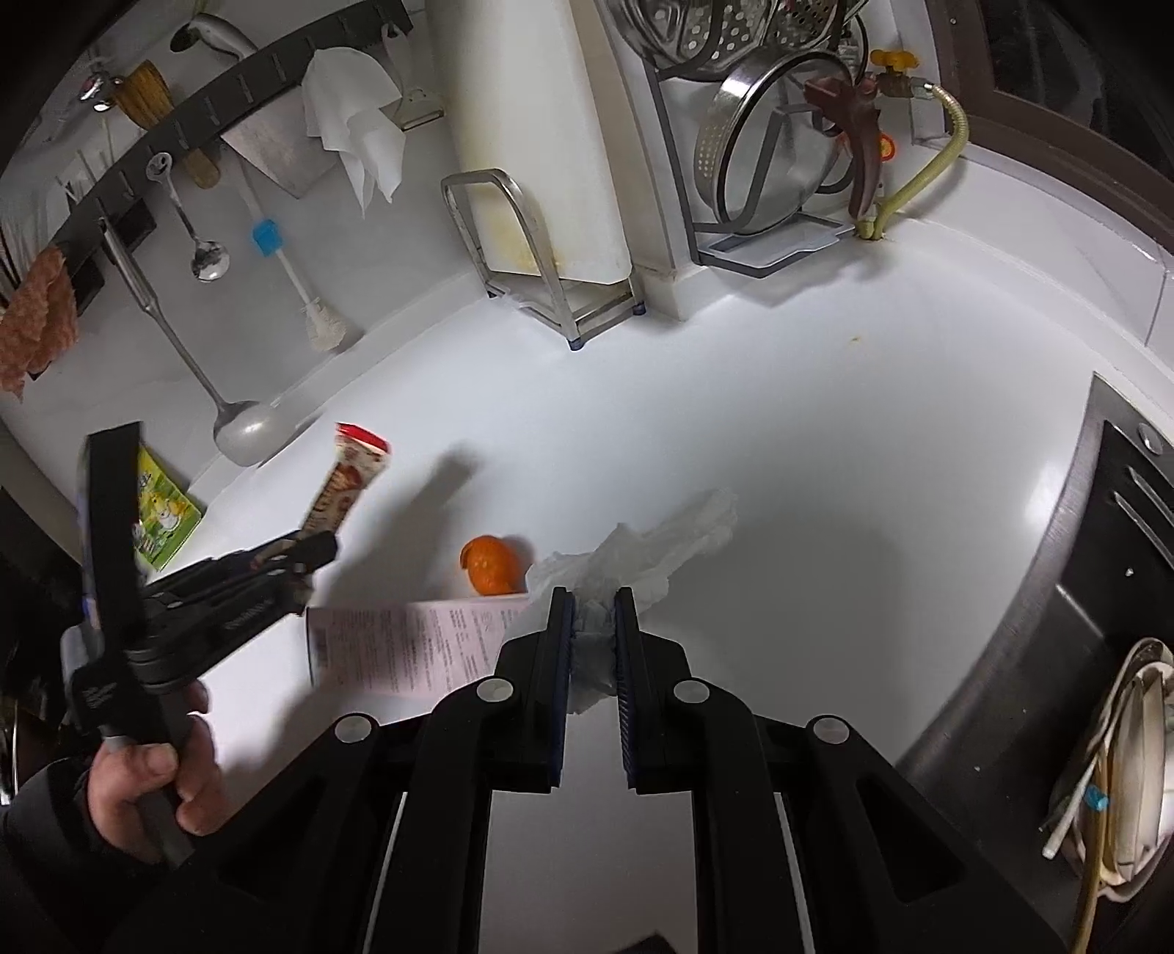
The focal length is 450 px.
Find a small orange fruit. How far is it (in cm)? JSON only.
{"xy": [495, 571], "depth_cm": 23.0}
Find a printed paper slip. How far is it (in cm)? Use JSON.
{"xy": [413, 647], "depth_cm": 22.3}
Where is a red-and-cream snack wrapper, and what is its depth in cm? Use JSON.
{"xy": [365, 455], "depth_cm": 23.6}
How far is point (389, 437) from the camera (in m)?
0.376
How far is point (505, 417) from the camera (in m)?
0.341
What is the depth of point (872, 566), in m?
0.191
